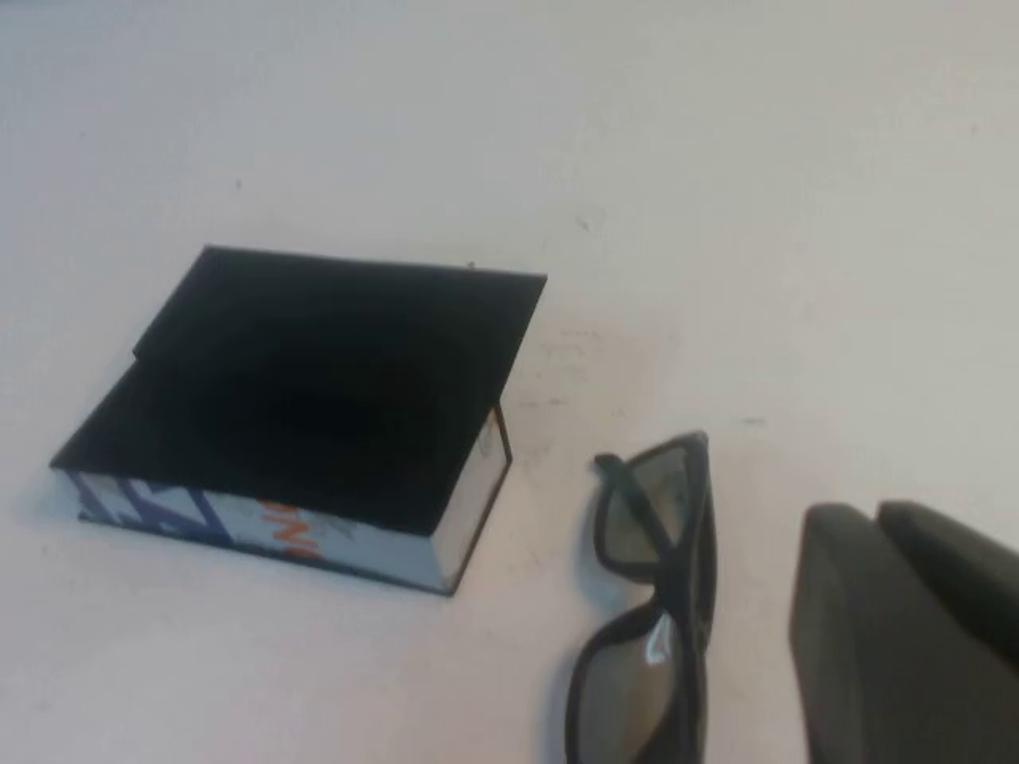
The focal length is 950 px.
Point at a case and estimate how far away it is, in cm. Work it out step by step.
Location: (312, 405)
Edges: (133, 360), (507, 438)
Apparent size = √((507 − 133)² + (438 − 360)²) = 382 px
True size ≈ 16.1 cm
Depth = focal length × true size / apparent size = 950 × 16.1 / 382 = 40.0 cm
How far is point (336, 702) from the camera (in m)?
0.320
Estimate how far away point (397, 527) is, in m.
0.321
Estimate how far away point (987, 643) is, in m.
0.068
